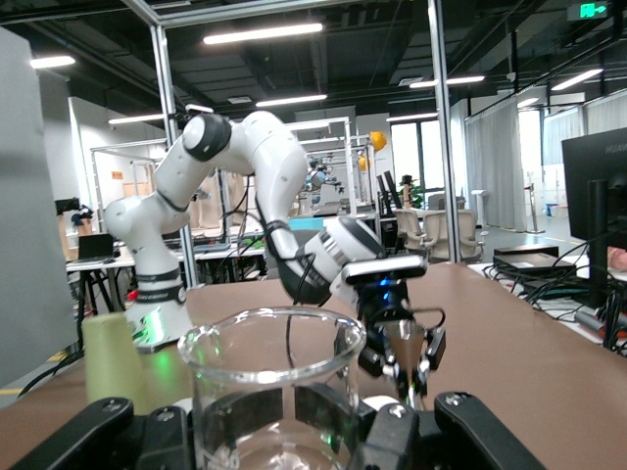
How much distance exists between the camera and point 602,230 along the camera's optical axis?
966 millimetres

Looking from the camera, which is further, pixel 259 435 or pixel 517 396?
pixel 517 396

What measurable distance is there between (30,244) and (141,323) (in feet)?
3.158

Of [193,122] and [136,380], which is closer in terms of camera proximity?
[136,380]

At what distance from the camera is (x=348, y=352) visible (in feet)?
0.357

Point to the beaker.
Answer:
(274, 391)

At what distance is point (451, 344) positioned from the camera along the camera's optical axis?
83.1cm

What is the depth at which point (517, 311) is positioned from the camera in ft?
3.230

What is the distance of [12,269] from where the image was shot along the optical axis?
145.3cm

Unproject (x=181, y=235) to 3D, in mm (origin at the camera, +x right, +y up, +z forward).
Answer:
(-588, 5, 1661)

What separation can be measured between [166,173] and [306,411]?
0.915 meters

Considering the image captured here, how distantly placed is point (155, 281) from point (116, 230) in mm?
164

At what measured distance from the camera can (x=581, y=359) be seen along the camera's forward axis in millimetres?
706

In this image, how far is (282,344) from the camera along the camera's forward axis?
0.139 m

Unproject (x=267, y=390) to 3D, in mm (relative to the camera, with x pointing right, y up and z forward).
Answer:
(-12, -40, 98)

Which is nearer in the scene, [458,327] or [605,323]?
[605,323]

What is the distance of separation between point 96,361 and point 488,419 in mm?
481

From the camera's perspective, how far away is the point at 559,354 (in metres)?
0.732
